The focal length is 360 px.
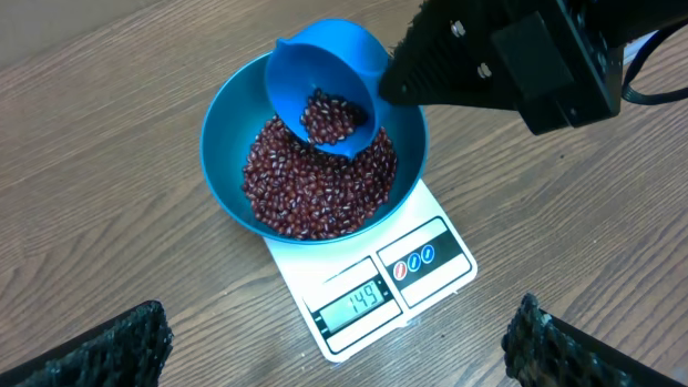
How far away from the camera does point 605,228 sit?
0.339 meters

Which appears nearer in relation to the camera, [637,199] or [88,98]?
[637,199]

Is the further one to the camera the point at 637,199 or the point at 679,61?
the point at 679,61

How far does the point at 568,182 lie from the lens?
0.357 meters

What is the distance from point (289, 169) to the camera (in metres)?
0.308

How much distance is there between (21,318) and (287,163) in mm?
275

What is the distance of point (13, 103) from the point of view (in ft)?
1.327

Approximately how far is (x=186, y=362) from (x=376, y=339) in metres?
0.162

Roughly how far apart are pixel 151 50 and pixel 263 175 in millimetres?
260

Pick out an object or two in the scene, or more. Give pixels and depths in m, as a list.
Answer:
- scale (433, 261): 0.313 m
- scoop (320, 94): 0.268 m

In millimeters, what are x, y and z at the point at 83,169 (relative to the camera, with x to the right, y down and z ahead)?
(-271, -25, 373)

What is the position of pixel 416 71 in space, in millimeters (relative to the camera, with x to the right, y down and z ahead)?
(36, -61, 180)

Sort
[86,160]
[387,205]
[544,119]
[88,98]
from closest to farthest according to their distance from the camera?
[544,119] → [387,205] → [86,160] → [88,98]

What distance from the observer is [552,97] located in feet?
0.399

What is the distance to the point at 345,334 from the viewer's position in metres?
0.294

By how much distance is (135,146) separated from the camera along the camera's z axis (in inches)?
15.00

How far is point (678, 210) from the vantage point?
0.344 m
